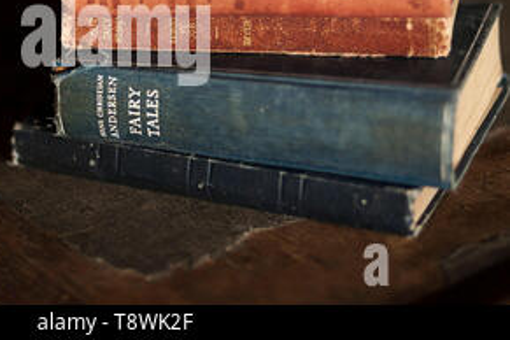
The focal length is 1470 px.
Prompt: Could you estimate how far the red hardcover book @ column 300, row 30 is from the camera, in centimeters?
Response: 65.0 cm.

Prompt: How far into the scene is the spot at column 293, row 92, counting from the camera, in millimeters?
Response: 627 mm.

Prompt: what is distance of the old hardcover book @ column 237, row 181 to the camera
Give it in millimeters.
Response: 650 mm.

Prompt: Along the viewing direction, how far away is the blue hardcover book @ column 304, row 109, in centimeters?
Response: 62.7 cm.

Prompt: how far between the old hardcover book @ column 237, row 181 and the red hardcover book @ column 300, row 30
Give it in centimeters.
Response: 7.2 cm.

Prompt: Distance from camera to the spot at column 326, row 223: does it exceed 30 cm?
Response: Yep.

